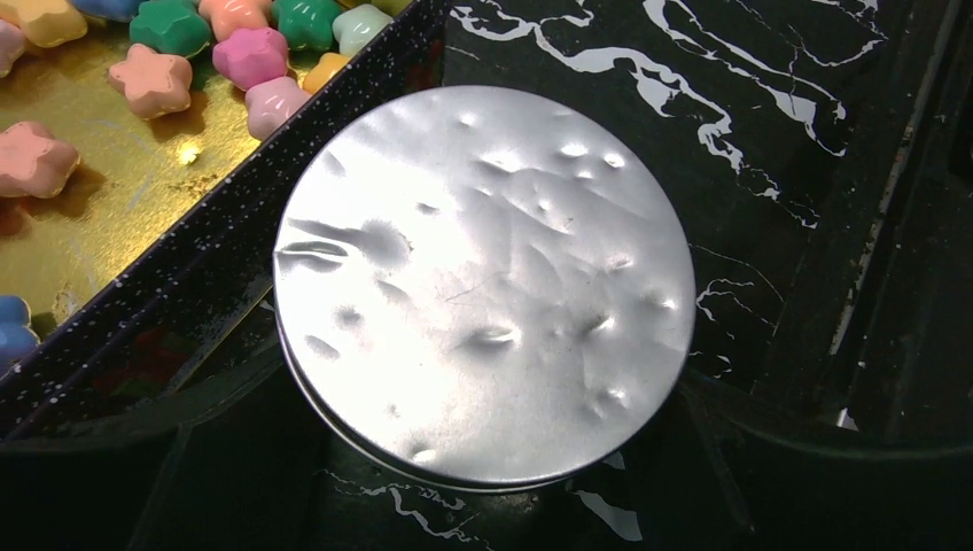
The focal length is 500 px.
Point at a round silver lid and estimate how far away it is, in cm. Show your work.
Location: (484, 266)
Endpoints: (275, 286), (693, 286)
Size in the image = 693 − 275 = 418 px
Physical size ≈ 7.9 cm
Distance = focal length × physical size / size in the image = 500 × 7.9 / 418 = 9.4 cm
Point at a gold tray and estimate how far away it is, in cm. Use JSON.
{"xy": [76, 235], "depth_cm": 15.1}
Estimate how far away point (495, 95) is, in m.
0.107
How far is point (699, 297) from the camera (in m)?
0.172
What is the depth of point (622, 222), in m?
0.100
